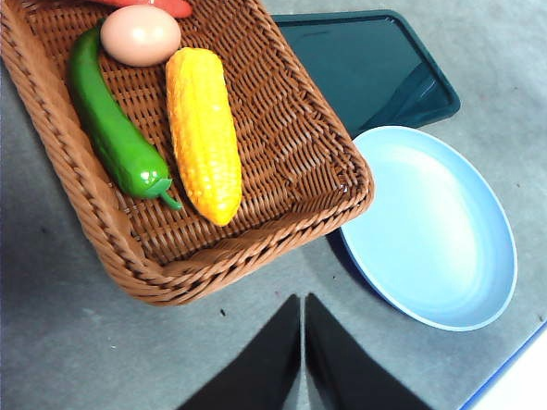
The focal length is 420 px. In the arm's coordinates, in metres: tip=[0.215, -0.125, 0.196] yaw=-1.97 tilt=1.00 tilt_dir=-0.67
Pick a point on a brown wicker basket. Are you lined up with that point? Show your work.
Brown wicker basket: at (286, 138)
Going straight down, the gripper lands at: (198, 401)
Offset right in the picture ≈ 0.039 m
Offset up in the picture ≈ 0.194 m
Picture right, in the arm's axes = (cos(yaw), sin(yaw)) = (cos(-1.97), sin(-1.97)) = (-0.389, -0.921)
Picture up, in the arm's axes = (-sin(yaw), cos(yaw)) = (0.921, -0.389)
Move = offset right * picture right + offset up * picture up = 0.039 * (-0.389, -0.921) + 0.194 * (0.921, -0.389) = (0.164, -0.111) m
Target = tip + move = (0.215, -0.125) + (0.164, -0.111) = (0.379, -0.236) m
Length of the move = sqrt(0.164^2 + (-0.111)^2) = 0.198 m
Lined up (within 0.02 m)? 0.198 >= 0.02, so no
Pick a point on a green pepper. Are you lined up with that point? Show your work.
Green pepper: at (111, 129)
Going straight down, the gripper lands at: (198, 401)
Offset right in the picture ≈ -0.085 m
Offset up in the picture ≈ 0.148 m
Picture right, in the arm's axes = (cos(yaw), sin(yaw)) = (cos(-1.97), sin(-1.97)) = (-0.389, -0.921)
Picture up, in the arm's axes = (-sin(yaw), cos(yaw)) = (0.921, -0.389)
Move = offset right * picture right + offset up * picture up = -0.085 * (-0.389, -0.921) + 0.148 * (0.921, -0.389) = (0.169, 0.021) m
Target = tip + move = (0.215, -0.125) + (0.169, 0.021) = (0.384, -0.104) m
Length of the move = sqrt(0.169^2 + 0.021^2) = 0.170 m
Lined up (within 0.02 m)? 0.170 >= 0.02, so no
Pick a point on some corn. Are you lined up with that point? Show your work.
Corn: at (203, 134)
Going straight down, the gripper lands at: (198, 401)
Offset right in the picture ≈ -0.029 m
Offset up in the picture ≈ 0.156 m
Picture right, in the arm's axes = (cos(yaw), sin(yaw)) = (cos(-1.97), sin(-1.97)) = (-0.389, -0.921)
Picture up, in the arm's axes = (-sin(yaw), cos(yaw)) = (0.921, -0.389)
Move = offset right * picture right + offset up * picture up = -0.029 * (-0.389, -0.921) + 0.156 * (0.921, -0.389) = (0.155, -0.034) m
Target = tip + move = (0.215, -0.125) + (0.155, -0.034) = (0.370, -0.159) m
Length of the move = sqrt(0.155^2 + (-0.034)^2) = 0.159 m
Lined up (within 0.02 m)? 0.159 >= 0.02, so no
